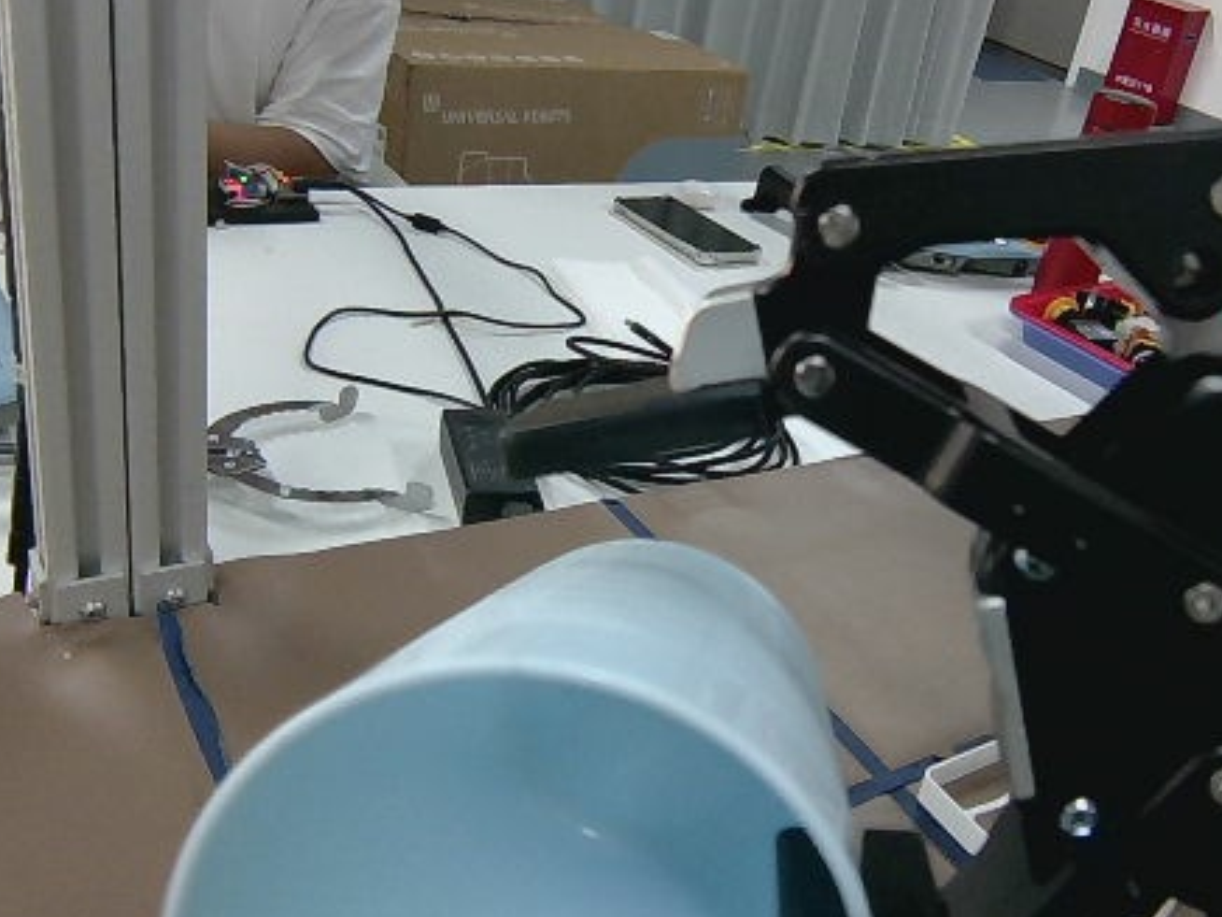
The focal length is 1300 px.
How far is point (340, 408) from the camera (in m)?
0.882
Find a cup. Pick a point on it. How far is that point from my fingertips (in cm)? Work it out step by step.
Where the fingertips would meet: pixel (870, 909), depth ≈ 16.0 cm
Cup: pixel (511, 831), depth ≈ 20.2 cm
Forward = object depth - fingertip depth = 20.2 - 16.0 = 4.2 cm
Right of the fingertips ≈ -5.3 cm
Down from the fingertips ≈ 0.3 cm
Total distance = √(forward² + right² + down²) = √(4.2² + (-5.3)² + 0.3²) = 6.8 cm
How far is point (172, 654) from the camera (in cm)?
52.9
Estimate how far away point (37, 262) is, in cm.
45.3
